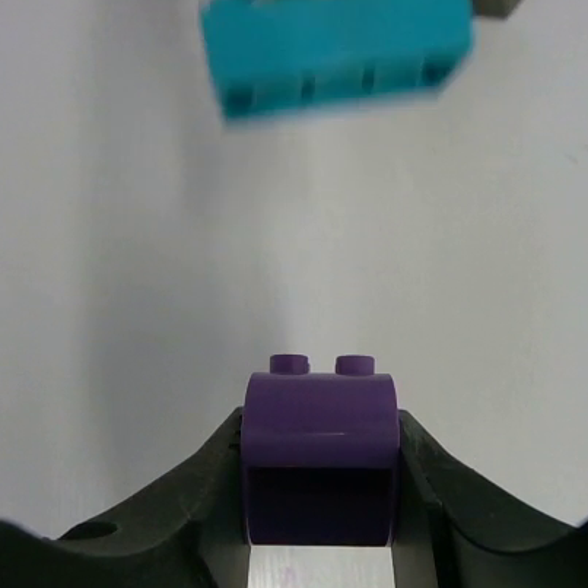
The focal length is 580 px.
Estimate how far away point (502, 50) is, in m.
0.369
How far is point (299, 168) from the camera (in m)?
0.326
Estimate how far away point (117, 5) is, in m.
0.322
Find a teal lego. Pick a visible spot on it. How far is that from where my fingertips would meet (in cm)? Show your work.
Where the fingertips would meet: at (320, 425), depth ≈ 14.9 cm
Teal lego: at (289, 47), depth ≈ 13.0 cm
Ahead = object depth - fingertip depth = 13.0 - 14.9 = -1.9 cm
Right of the fingertips ≈ -0.7 cm
Down from the fingertips ≈ -8.9 cm
Total distance = √(ahead² + right² + down²) = √((-1.9)² + (-0.7)² + (-8.9)²) = 9.1 cm
